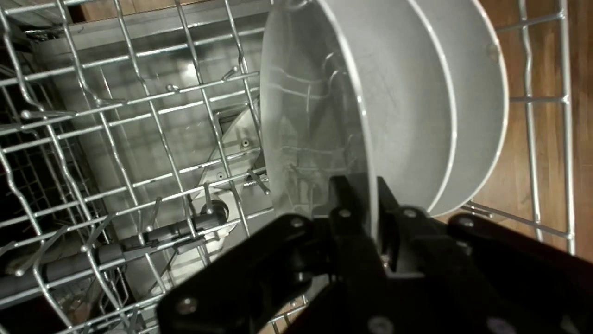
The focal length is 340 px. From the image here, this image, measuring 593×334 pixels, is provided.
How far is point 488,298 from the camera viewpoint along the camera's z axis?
7.8 centimetres

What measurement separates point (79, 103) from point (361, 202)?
0.670 metres

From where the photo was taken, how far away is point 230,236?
0.369m

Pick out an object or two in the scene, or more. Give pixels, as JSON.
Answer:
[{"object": "pale wire rack", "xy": [565, 100]}]

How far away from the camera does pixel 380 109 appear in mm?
228

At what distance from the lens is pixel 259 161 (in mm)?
355

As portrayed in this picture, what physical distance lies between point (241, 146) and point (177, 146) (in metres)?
0.415

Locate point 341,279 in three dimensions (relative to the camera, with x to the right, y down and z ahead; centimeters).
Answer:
(1.1, 2.9, 8.8)

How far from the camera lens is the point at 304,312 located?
86 millimetres

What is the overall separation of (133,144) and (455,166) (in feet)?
2.111

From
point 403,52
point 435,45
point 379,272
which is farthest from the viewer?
point 403,52

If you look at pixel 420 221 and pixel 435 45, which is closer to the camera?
pixel 420 221

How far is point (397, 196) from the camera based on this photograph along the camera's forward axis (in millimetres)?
233

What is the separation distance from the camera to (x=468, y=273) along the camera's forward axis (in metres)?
0.089

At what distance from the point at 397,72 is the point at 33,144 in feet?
0.961

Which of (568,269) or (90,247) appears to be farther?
(90,247)

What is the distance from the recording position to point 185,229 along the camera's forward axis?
12.44 inches

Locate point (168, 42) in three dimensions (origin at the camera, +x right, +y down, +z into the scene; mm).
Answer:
(-252, -241, 656)
